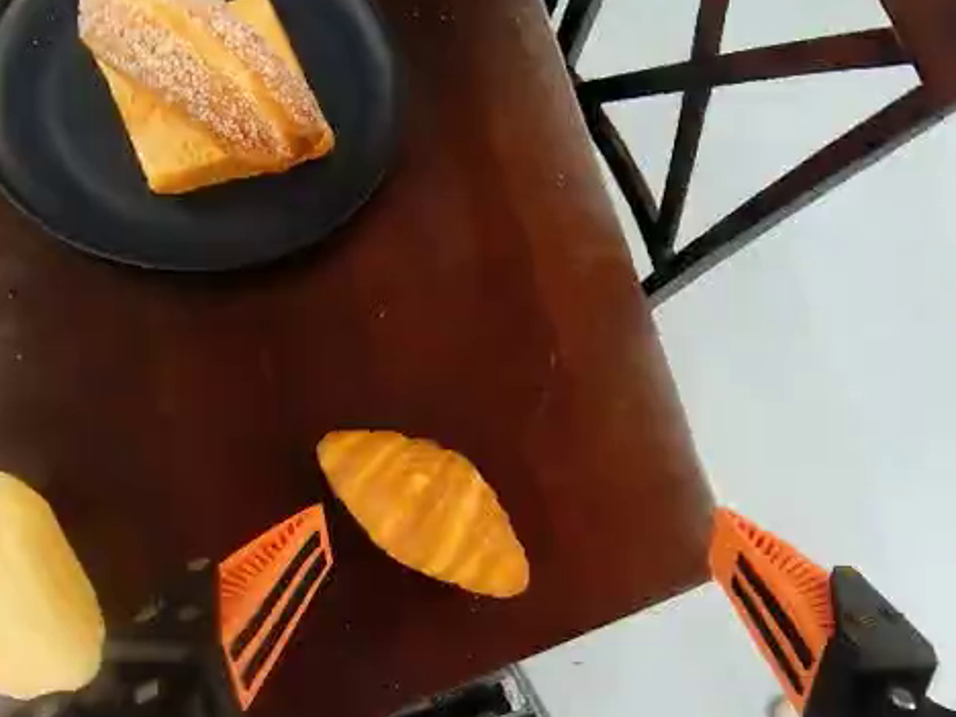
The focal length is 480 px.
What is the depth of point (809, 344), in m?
1.271
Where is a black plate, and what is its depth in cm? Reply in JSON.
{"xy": [52, 174], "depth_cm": 27.6}
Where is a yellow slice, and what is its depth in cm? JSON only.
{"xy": [184, 158], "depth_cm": 28.2}
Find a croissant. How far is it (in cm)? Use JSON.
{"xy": [421, 511], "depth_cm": 25.7}
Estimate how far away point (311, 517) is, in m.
0.167
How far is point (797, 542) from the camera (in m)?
1.192
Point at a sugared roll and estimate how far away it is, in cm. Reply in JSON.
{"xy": [197, 52], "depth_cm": 23.5}
